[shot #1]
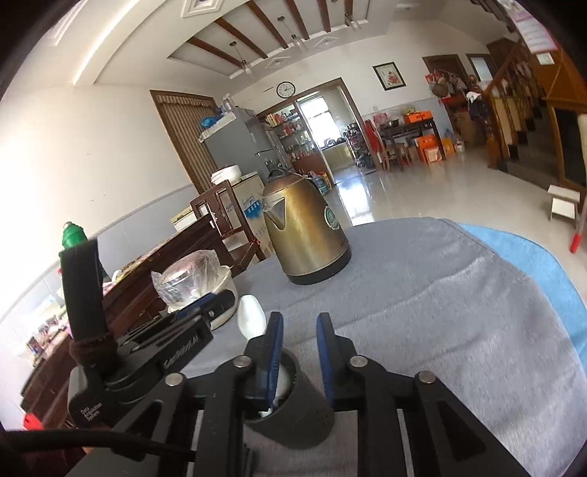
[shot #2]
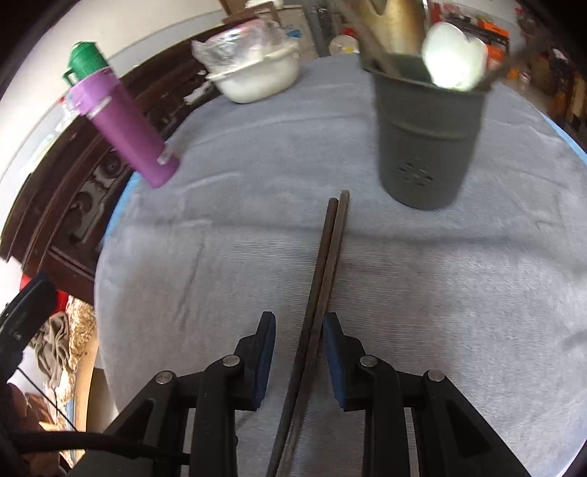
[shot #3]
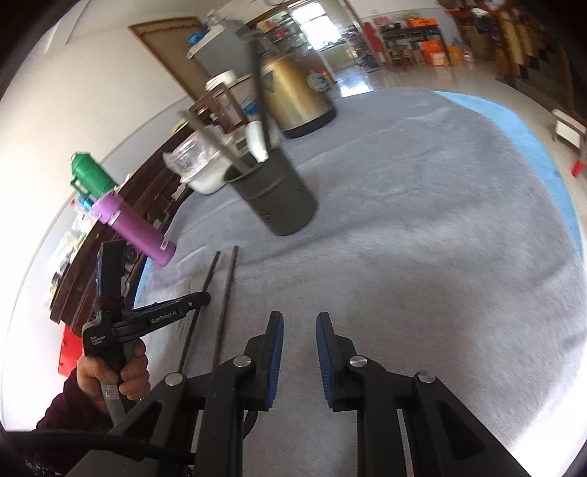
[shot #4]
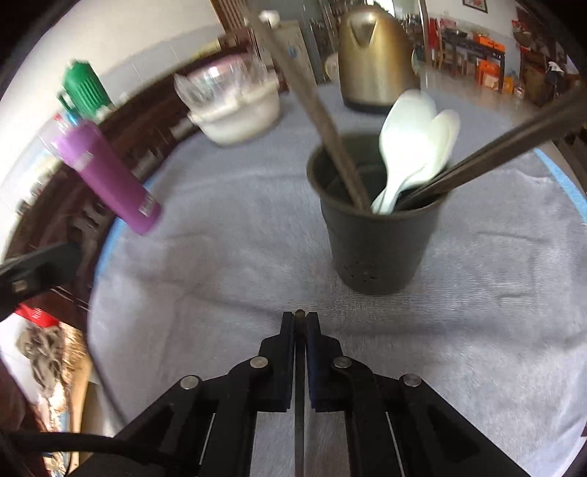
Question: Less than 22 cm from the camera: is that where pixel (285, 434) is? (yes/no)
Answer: Yes.

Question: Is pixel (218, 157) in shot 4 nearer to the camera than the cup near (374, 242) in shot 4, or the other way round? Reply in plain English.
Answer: The closer one is the cup near (374, 242) in shot 4.

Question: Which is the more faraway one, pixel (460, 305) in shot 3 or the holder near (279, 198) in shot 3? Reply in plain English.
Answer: It's the holder near (279, 198) in shot 3.

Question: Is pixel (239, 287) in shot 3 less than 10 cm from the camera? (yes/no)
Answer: No.

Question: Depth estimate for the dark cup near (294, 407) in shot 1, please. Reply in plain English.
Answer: The camera is 14.6 cm from the dark cup near (294, 407) in shot 1.

